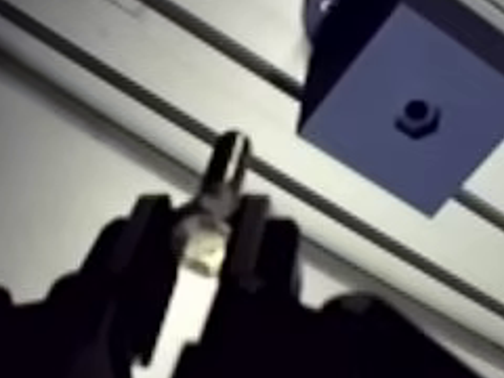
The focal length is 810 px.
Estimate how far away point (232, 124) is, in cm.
42.2
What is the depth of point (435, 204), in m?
0.362
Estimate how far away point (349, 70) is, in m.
0.330
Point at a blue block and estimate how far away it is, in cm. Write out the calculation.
Position in the image: (418, 89)
Edge pixels: (353, 167), (465, 9)
Span in the image = √((465 - 353)² + (167 - 9)²) = 194 px
Actual span ≈ 8.6 cm
Depth = focal length × actual span / span in the image = 810 × 8.6 / 194 = 35.9 cm
